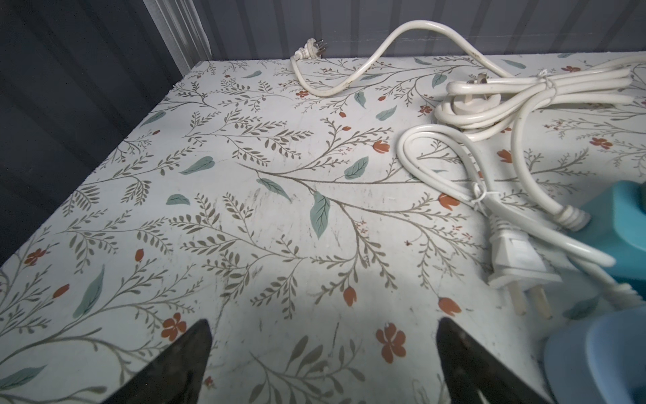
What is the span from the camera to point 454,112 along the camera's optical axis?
8.23 inches

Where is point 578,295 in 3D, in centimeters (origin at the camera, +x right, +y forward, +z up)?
(14.3, 12.7, -4.9)

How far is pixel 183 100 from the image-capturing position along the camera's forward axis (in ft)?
0.96

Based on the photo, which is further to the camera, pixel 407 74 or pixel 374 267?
pixel 407 74

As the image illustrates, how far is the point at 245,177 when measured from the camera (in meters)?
0.20

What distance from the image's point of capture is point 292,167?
0.680ft

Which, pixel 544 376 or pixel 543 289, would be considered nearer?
pixel 544 376

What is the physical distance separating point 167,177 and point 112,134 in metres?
0.14

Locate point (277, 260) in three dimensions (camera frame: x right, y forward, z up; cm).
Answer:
(-3.2, 15.6, -3.7)

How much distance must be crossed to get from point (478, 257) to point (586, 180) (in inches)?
4.54

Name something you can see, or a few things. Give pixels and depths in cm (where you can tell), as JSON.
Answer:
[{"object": "back plug", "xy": [310, 51], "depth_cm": 34.2}, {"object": "cord", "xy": [464, 164]}, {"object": "pins", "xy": [543, 302], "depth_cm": 11.9}]

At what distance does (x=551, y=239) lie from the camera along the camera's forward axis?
113 millimetres

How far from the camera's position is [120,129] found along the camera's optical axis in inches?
11.42

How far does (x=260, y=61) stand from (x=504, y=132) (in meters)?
0.33

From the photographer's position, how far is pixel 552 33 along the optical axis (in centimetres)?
31.1

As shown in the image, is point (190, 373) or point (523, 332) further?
point (523, 332)

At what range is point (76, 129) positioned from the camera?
24.5 cm

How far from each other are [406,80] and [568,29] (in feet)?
0.80
